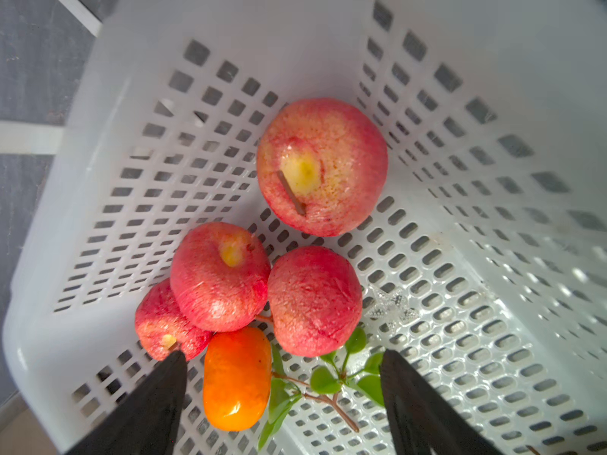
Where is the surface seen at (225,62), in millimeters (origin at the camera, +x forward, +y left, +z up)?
(85, 27, 54)

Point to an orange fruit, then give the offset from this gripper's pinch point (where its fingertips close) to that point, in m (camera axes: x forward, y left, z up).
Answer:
(236, 378), offset (0.056, 0.031, -0.036)

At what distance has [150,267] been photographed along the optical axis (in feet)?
0.544

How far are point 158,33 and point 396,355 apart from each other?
11.9cm

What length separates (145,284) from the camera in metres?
0.180

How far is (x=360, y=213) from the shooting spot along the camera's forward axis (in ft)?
0.360

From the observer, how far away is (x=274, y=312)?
0.416ft

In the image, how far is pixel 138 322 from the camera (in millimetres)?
161

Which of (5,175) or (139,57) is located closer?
(139,57)

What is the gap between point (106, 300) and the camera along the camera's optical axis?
16.3 centimetres

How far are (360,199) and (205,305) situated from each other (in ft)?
0.303

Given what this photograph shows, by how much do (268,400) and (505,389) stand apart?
0.453 ft

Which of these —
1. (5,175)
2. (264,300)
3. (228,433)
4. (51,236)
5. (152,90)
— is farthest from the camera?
(5,175)

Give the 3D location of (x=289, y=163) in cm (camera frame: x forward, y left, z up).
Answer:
(10.7, 0.6, 2.6)

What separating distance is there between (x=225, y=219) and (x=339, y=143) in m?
0.099

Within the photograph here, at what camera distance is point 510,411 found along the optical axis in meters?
0.161

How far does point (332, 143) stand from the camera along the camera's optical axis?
0.100 metres
